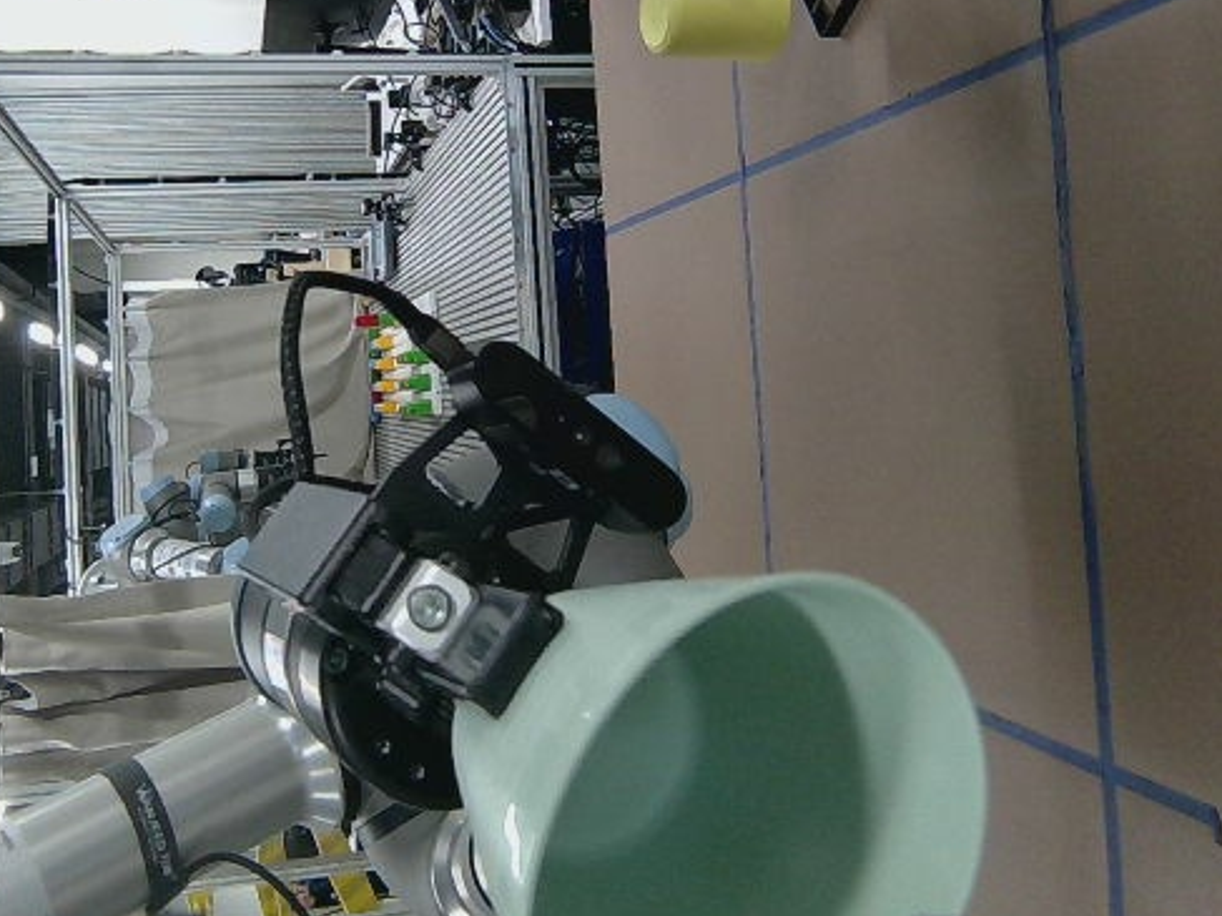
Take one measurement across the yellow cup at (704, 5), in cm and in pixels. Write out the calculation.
Physical span ≈ 9.9 cm
Edge pixels: (641, 5), (789, 5)
Apparent span = 789 − 641 = 148 px
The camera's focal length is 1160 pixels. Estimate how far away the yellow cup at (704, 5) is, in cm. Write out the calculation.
Distance = focal length × physical span / apparent span = 1160 × 9.9 / 148 = 77.6 cm
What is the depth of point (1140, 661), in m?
0.601
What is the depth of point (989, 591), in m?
0.724
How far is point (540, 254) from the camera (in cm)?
210.3
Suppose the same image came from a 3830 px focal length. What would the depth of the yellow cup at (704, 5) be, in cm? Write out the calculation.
Distance = focal length × physical span / apparent span = 3830 × 9.9 / 148 = 256.2 cm
